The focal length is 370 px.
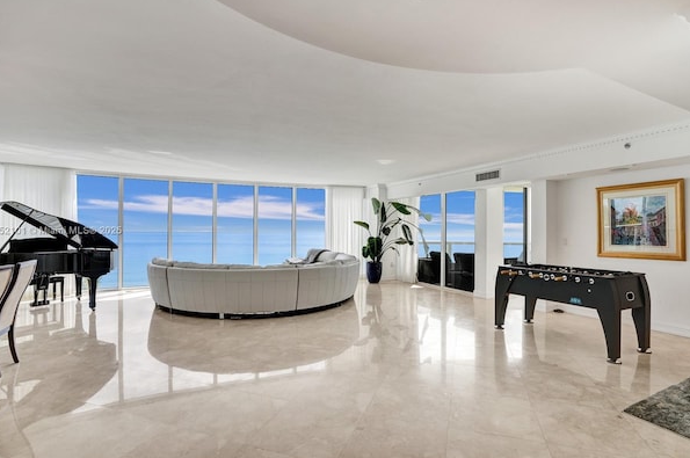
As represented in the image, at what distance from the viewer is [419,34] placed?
1.88m

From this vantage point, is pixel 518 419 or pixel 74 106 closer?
pixel 518 419

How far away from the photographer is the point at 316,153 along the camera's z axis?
605cm

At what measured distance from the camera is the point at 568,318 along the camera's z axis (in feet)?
18.3

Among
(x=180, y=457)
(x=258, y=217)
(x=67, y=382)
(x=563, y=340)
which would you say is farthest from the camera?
(x=258, y=217)

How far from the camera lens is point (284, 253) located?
48.6 ft

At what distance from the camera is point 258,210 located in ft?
31.4

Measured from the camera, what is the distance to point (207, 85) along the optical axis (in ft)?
10.4

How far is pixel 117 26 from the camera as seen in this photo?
7.34ft

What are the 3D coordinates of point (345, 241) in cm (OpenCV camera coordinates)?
(0, 35, 1013)

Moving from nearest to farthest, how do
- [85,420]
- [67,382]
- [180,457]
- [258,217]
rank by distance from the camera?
1. [180,457]
2. [85,420]
3. [67,382]
4. [258,217]

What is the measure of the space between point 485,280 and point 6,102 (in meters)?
7.43

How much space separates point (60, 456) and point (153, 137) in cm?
393

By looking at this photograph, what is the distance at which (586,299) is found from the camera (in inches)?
154

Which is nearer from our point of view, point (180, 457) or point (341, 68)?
point (180, 457)

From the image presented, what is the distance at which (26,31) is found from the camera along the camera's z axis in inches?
91.7

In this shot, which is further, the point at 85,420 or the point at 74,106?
the point at 74,106

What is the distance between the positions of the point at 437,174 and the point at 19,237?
845cm

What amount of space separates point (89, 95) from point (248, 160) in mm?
3233

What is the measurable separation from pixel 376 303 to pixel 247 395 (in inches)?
160

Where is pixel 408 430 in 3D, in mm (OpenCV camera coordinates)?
(411, 1301, 2389)

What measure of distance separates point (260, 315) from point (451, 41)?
462 centimetres

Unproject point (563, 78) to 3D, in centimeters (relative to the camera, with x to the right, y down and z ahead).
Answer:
(177, -123, 304)
